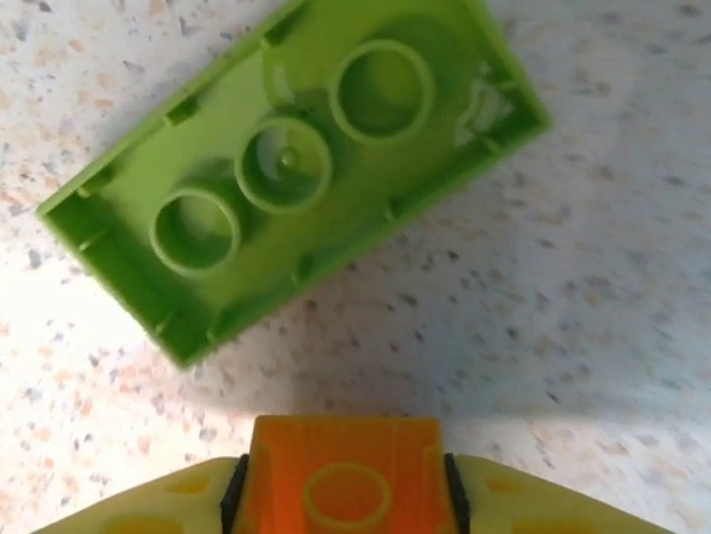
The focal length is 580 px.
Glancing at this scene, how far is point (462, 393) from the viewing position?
104 mm

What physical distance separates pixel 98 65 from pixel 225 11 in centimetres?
2.1

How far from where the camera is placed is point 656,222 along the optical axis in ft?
0.30

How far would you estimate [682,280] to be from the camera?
0.10 meters

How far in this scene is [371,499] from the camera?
0.09 metres

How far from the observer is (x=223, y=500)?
0.240 feet

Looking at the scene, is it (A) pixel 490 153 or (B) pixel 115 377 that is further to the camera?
(B) pixel 115 377

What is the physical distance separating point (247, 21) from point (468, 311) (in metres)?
0.06

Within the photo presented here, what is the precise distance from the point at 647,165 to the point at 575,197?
0.45 inches

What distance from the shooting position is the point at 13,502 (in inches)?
4.55

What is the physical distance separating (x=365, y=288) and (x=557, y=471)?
0.173 ft

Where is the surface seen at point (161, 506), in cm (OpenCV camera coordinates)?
(-2.4, 3.0, 7.1)

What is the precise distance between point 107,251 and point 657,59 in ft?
0.28

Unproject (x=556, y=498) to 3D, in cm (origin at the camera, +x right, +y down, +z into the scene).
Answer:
(2.6, 3.0, 7.5)

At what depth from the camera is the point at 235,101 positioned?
0.08 metres

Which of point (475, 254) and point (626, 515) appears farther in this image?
point (475, 254)

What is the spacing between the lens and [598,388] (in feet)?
0.34

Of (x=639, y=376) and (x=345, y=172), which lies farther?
(x=639, y=376)

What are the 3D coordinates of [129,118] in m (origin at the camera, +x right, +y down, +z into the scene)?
(-0.035, -0.023, 0.087)

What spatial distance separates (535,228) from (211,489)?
6.2 cm

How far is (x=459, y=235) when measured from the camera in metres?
0.09
